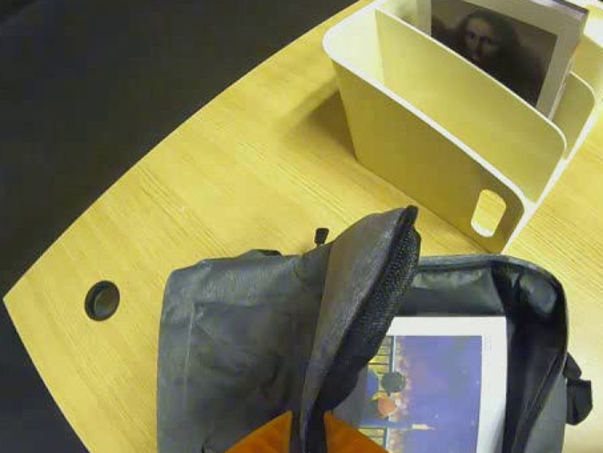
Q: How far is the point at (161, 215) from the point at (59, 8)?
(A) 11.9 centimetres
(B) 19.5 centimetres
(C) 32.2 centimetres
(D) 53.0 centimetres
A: C
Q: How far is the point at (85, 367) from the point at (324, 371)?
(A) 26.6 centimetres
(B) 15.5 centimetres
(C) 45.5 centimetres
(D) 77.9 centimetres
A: C
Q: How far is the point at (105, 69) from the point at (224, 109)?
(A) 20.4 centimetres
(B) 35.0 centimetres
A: A
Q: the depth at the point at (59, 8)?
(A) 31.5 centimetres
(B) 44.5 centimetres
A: A
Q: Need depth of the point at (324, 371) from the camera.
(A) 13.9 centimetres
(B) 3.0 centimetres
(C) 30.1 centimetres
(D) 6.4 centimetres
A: A
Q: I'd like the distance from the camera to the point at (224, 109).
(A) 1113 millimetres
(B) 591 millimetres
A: B
